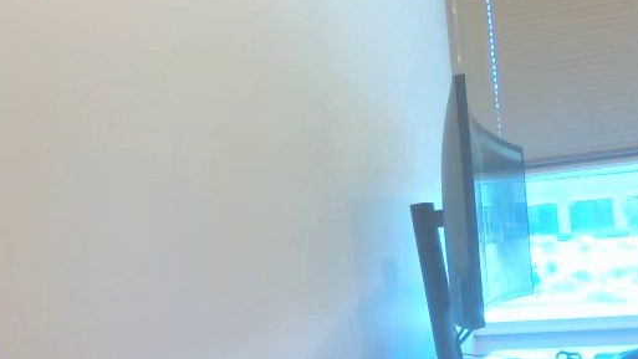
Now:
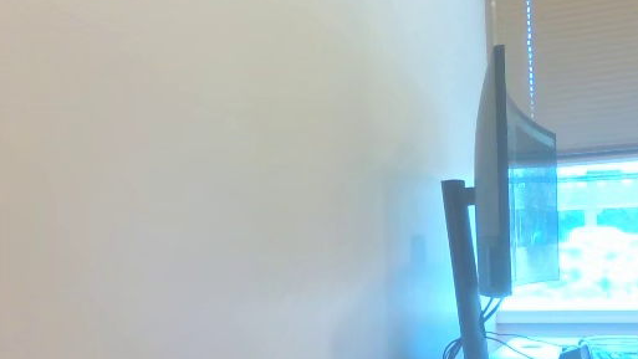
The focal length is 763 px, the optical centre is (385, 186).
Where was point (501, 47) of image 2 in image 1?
[462, 75]
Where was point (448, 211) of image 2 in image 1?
[418, 236]
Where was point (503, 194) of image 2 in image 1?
[472, 223]
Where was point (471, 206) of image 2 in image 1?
[441, 228]
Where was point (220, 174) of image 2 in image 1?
[180, 227]
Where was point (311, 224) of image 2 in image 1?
[278, 263]
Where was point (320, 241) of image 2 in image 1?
[288, 280]
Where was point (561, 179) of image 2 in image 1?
[530, 185]
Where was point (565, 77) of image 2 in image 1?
[529, 83]
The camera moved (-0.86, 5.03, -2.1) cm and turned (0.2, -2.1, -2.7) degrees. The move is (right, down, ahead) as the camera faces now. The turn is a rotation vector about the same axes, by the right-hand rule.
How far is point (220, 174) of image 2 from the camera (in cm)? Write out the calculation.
Same point in image 1: (180, 227)
Lens distortion: small
Corrected for the turn = (180, 227) rotated by (-0.2, 2.1, 2.7) degrees = (208, 220)
Parallax in y = 220 − 174 = 46 px
Pixels from centre = 220 − 186 = 34 px
Depth = (focal length × move down − pixels from centre × move ahead) ÷ parallax = (763 × 5.03 − 34 × (-2.1)) ÷ 46 = (3837.89 − (-71.4)) ÷ 46 = 3909.29 ÷ 46 = 85.0 cm
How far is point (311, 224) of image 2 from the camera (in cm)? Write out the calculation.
Same point in image 1: (278, 263)
Lens distortion: small
Corrected for the turn = (278, 263) rotated by (-0.2, 2.1, 2.7) degrees = (303, 261)
Parallax in y = 261 − 224 = 37 px
Pixels from centre = 261 − 186 = 75 px
Depth = (focal length × move down − pixels from centre × move ahead) ÷ parallax = (763 × 5.03 − 75 × (-2.1)) ÷ 37 = (3837.89 − (-157.5)) ÷ 37 = 3995.39 ÷ 37 = 108.0 cm
